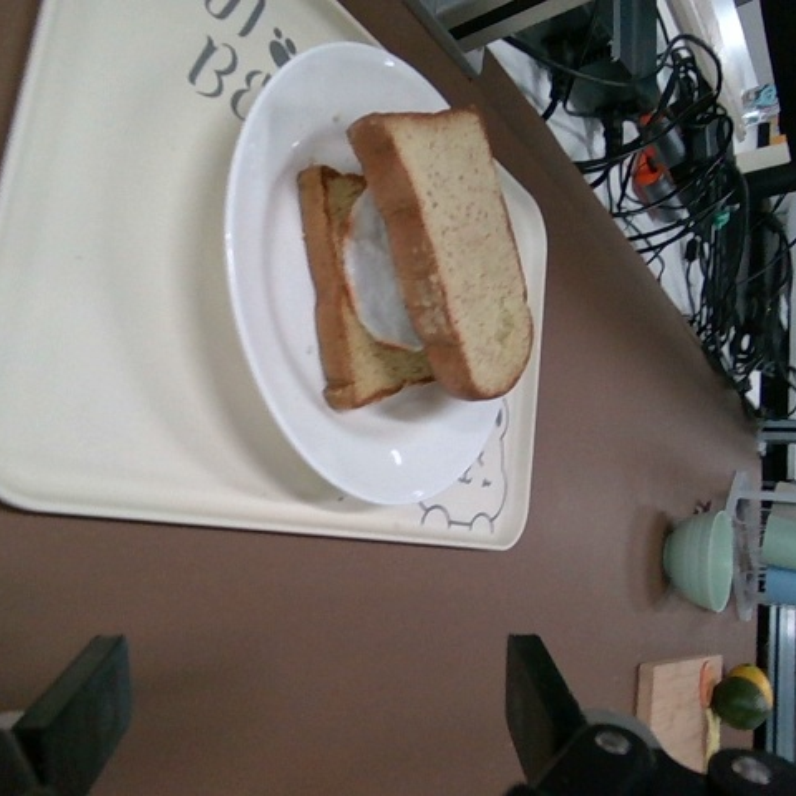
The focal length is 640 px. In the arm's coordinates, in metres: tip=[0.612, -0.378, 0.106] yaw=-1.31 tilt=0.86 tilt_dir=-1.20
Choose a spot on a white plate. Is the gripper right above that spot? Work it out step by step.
White plate: at (400, 448)
Where the gripper would land: (112, 577)
Gap right in the image ≈ 0.164 m
Gap up in the image ≈ 0.037 m
Image right, in the arm's axes = (cos(yaw), sin(yaw)) = (cos(-1.31), sin(-1.31)) = (0.258, -0.966)
Image up, in the arm's axes = (-sin(yaw), cos(yaw)) = (0.966, 0.258)
Move = gap right × image right + gap up × image up = 0.164 × (0.258, -0.966) + 0.037 × (0.966, 0.258) = (0.078, -0.149) m
Goal = tip + move = (0.612, -0.378) + (0.078, -0.149) = (0.690, -0.527) m
Length of the move = √(0.078² + (-0.149)²) = 0.168 m
Lined up (within 0.02 m)? 0.168 ≥ 0.02, so no
